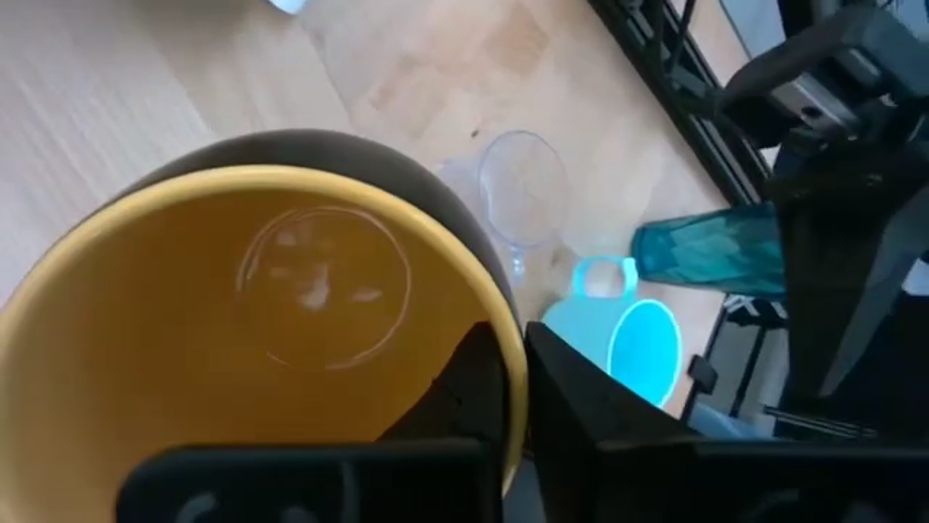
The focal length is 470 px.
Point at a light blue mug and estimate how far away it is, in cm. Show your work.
Location: (624, 346)
Opposite edges: (572, 279), (679, 362)
Apparent size = √((679 - 572)² + (362 - 279)²) = 135 px
Real size ≈ 10.8 cm
Depth = focal length · real size / apparent size = 470 · 10.8 / 135 = 37.6 cm
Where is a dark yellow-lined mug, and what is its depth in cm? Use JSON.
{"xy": [250, 310], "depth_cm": 14.4}
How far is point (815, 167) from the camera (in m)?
0.17
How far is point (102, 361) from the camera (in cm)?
9.9
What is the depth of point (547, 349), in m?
0.09
